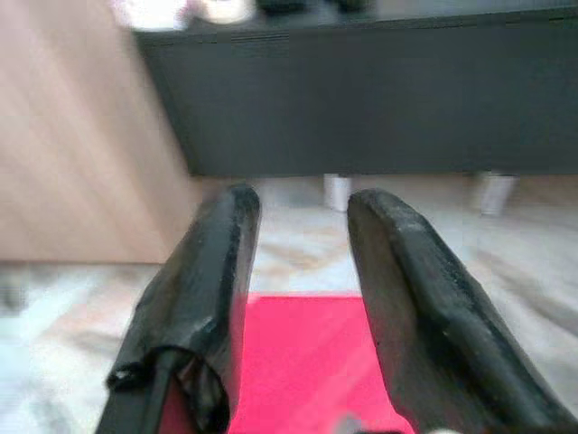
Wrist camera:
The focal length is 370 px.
Question: How far is pixel 132,58 from me, looking through this camera in m? A rough figure will do. Answer in JSON.
Answer: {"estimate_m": 0.67}

Question: Say whether pixel 132,198 sits closer to the lens than pixel 302,414 does. Answer in JSON.
Answer: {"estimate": false}

Question: At what distance from the camera does pixel 135,66 appear in m? A rough figure will do. Answer in JSON.
Answer: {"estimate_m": 0.68}

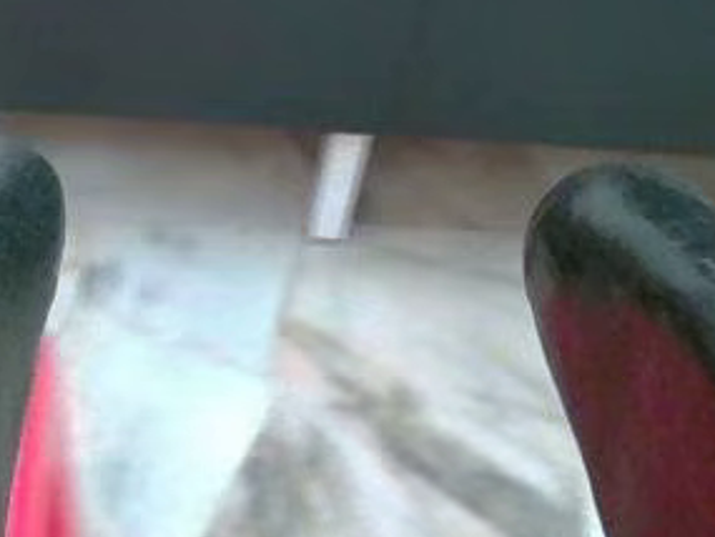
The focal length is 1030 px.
Question: How far is pixel 222,106 from me, looking through this camera in m? A rough figure will do. Answer in JSON.
Answer: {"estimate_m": 0.92}

Question: Say whether pixel 292,96 sits closer to the lens than pixel 573,237 does. Answer in JSON.
Answer: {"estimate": false}

Question: At what distance from the camera does pixel 131,299 appear in m? A rough figure will do. Answer in JSON.
Answer: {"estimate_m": 1.06}

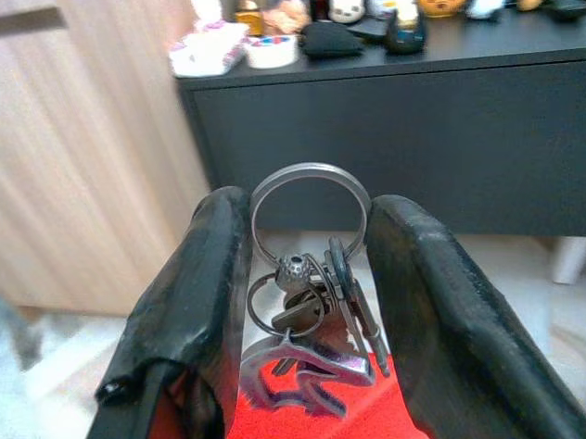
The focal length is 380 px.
Question: How far is pixel 237,227 from me, looking through this camera in m? A rough figure will do. Answer in JSON.
Answer: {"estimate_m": 0.08}

Question: Say whether pixel 129,228 sits closer to the lens than pixel 303,322 does. Answer in JSON.
Answer: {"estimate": false}

Question: At what distance from the camera does pixel 49,117 appear in m? A rough figure will do. Answer in JSON.
Answer: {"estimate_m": 0.55}

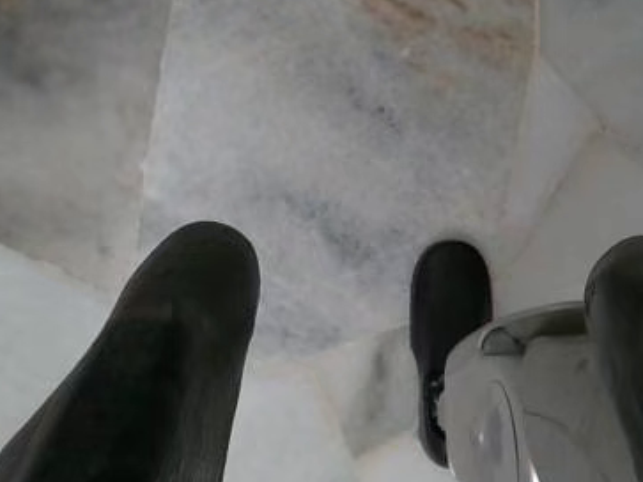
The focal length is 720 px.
Question: How far is pixel 374,59 from me, looking through this camera in m? A rough figure will do. Answer in JSON.
Answer: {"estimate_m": 0.62}

Question: At what distance from the camera does pixel 7,96 appear in m? A rough figure will do. Answer in JSON.
Answer: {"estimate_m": 0.64}

